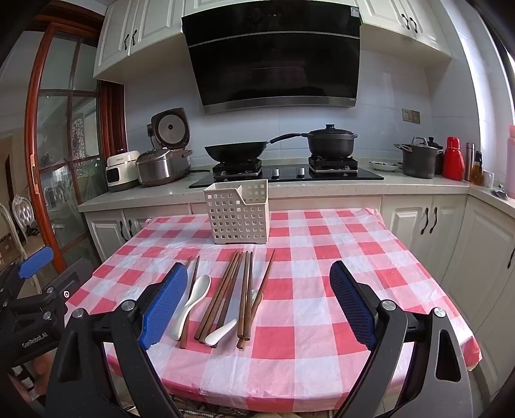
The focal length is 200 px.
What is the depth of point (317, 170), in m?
0.847
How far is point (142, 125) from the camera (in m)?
1.198
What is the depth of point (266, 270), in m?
0.390
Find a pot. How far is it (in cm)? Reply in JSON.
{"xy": [419, 157], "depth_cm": 67.2}
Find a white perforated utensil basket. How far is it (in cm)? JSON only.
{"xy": [237, 205], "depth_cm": 46.5}
